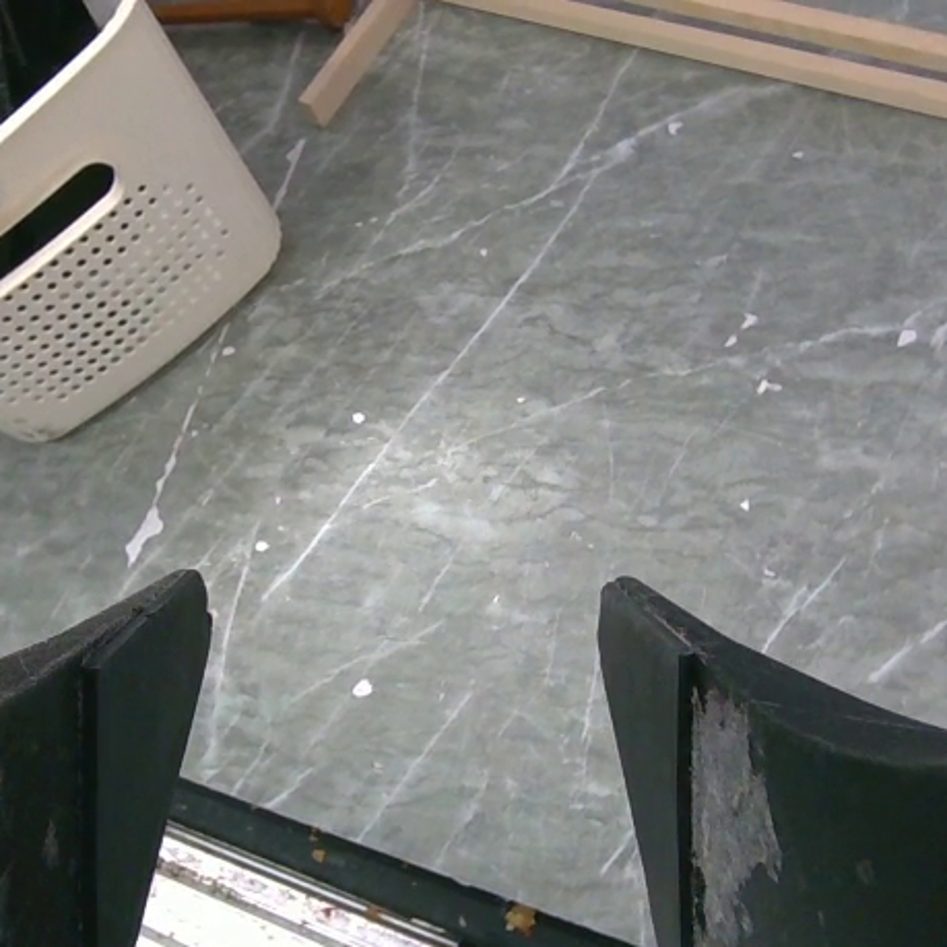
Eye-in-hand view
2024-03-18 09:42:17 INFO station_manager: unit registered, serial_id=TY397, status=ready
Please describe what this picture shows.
The picture shows a grey-green, marble-patterned surface with white veins and scattered white flecks, seen between two dark gripper fingers, with a perforated cream basket and pieces of wood near the upper edges.
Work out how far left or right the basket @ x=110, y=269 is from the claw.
17.9 centimetres to the left.
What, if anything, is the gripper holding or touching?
The gripper is not holding anything between its fingers.
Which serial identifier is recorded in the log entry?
TY397
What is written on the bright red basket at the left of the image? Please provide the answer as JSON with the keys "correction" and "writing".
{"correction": "The basket is cream or off-white, not bright red.", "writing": null}
